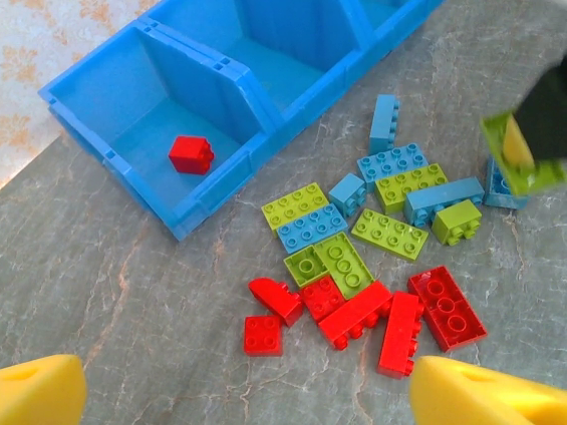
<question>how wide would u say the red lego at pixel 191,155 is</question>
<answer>Around 53 mm</answer>
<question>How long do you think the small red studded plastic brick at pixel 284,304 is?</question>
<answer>Around 50 mm</answer>
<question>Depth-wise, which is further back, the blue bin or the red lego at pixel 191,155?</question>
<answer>The red lego</answer>
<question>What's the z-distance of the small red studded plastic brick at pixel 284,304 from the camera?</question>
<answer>Around 342 mm</answer>
